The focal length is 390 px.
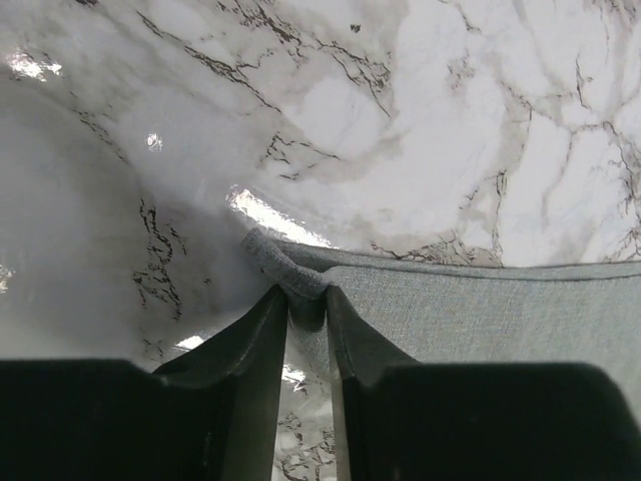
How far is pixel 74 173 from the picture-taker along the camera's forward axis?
0.110 metres

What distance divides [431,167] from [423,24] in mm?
56

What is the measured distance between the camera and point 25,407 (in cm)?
3.2

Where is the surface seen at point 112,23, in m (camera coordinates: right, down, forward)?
(-0.057, -0.060, 0.104)

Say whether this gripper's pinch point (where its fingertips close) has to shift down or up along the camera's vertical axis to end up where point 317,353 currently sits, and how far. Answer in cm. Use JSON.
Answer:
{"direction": "down", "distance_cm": 2.8}

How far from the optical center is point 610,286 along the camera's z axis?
28.3 cm

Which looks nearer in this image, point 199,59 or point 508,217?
point 199,59

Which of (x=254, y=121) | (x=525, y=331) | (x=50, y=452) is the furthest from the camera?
(x=525, y=331)

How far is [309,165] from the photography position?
0.471ft

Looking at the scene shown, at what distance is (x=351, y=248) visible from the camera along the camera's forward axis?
6.42 inches

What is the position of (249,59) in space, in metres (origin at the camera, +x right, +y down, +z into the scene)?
(-0.023, -0.059, 0.123)

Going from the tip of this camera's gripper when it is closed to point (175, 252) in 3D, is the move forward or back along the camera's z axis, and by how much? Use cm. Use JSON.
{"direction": "back", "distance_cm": 2.0}

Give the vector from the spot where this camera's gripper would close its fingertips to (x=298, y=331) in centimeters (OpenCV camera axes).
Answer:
(-0.4, 1.7, 1.2)

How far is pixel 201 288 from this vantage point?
0.451ft

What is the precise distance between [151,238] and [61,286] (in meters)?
0.029

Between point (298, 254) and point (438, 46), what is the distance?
10.0cm

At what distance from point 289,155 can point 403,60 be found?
2.31 inches

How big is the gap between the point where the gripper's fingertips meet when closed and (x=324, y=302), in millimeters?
10

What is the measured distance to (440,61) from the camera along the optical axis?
0.518ft

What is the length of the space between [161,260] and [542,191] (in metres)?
0.197

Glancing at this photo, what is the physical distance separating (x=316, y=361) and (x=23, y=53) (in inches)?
5.65

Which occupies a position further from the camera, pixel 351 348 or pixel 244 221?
pixel 244 221

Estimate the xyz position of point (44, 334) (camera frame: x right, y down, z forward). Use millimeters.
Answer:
(-85, 27, 118)

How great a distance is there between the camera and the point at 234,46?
0.120 meters

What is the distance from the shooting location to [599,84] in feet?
0.697

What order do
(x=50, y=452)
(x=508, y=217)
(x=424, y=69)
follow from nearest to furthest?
(x=50, y=452), (x=424, y=69), (x=508, y=217)

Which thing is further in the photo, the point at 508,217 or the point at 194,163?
the point at 508,217
